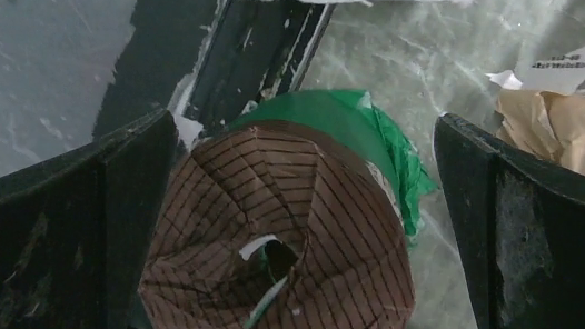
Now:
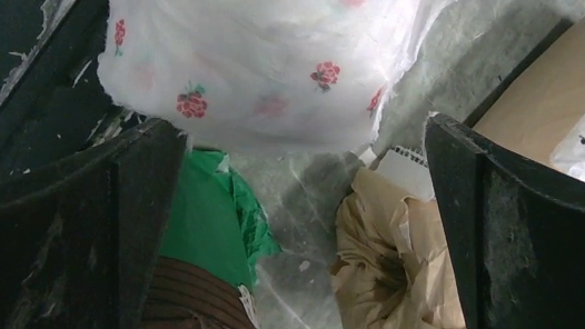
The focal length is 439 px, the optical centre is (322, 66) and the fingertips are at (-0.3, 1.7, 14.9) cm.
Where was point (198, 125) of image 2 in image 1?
out of view
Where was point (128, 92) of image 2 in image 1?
out of view
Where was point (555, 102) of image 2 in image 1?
out of view
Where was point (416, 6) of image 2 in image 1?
out of view
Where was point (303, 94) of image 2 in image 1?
out of view
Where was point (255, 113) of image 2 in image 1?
out of view
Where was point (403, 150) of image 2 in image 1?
[544, 63]
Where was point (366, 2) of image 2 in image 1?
out of view
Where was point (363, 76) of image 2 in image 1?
out of view
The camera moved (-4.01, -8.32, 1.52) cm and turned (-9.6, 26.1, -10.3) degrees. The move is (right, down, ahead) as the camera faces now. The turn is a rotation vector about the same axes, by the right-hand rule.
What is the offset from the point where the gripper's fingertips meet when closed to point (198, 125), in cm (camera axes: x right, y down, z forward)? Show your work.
In image 1: out of view, so can't triangulate
Estimated depth ≈ 13.2 cm
Right of the camera = (x - centre x) × depth / focal length = (198 - 322) × 13.2 / 439 = -3.7 cm
Down from the camera = (y - centre y) × depth / focal length = (125 - 66) × 13.2 / 439 = 1.8 cm
Offset = (right, down, depth) - fingertips = (-3.7, 1.8, 13.2) - (-0.3, 1.7, 14.9) = (-3.4, 0.1, -1.7) cm
Would closing now pinch that exact spot? maybe
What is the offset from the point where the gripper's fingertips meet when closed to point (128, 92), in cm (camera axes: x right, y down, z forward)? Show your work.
In image 1: out of view, so can't triangulate
Estimated depth ≈ 13.5 cm
Right of the camera = (x - centre x) × depth / focal length = (128 - 322) × 13.5 / 439 = -6.0 cm
Down from the camera = (y - centre y) × depth / focal length = (92 - 66) × 13.5 / 439 = 0.8 cm
Offset = (right, down, depth) - fingertips = (-6.0, 0.8, 13.5) - (-0.3, 1.7, 14.9) = (-5.7, -0.9, -1.4) cm
Would closing now pinch that exact spot? no
